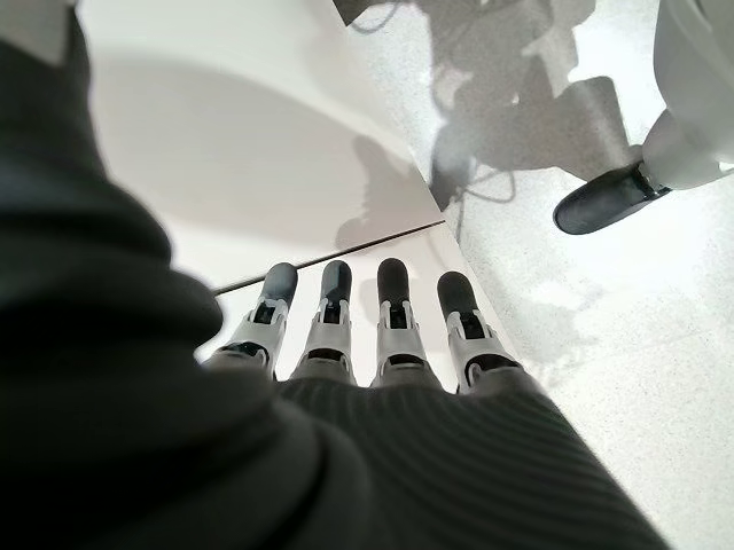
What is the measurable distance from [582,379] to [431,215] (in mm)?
364

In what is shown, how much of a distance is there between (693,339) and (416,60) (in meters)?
0.577

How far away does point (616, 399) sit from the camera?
0.522 m

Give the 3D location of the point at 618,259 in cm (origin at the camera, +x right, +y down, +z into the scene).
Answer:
(40.1, -2.5, 48.3)

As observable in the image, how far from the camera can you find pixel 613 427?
0.532 m

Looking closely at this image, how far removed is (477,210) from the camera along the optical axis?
560 millimetres

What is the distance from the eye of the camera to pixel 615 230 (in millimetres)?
479

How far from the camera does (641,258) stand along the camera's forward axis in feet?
1.545

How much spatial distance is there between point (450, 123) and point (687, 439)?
1.957ft

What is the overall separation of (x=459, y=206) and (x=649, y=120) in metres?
0.257

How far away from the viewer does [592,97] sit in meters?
0.457

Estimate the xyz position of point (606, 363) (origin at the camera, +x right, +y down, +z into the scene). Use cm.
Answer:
(41.2, 13.3, 51.9)

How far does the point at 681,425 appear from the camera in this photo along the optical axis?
487 mm

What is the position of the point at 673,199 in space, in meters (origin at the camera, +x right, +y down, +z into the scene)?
(0.444, -0.102, 0.442)

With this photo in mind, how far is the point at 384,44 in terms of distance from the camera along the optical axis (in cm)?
56.4

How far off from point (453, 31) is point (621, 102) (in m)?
0.254

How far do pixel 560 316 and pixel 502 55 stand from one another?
40.3cm

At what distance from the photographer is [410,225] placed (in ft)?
1.349
